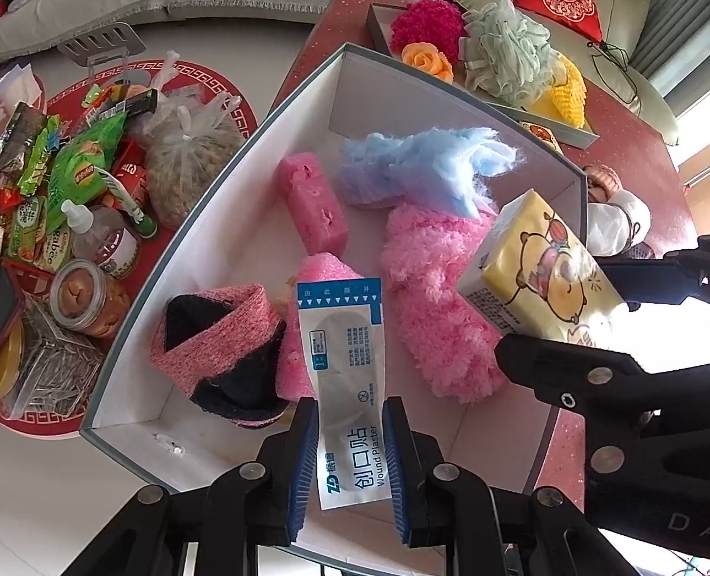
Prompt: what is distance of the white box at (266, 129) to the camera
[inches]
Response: 6.6 in

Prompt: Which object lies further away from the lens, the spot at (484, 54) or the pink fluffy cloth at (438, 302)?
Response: the spot at (484, 54)

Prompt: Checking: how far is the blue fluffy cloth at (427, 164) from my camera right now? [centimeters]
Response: 17.0 cm

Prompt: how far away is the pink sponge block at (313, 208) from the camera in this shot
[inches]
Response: 8.3 in

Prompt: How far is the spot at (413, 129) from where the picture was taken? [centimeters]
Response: 25.4 cm

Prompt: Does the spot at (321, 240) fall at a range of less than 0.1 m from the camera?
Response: no

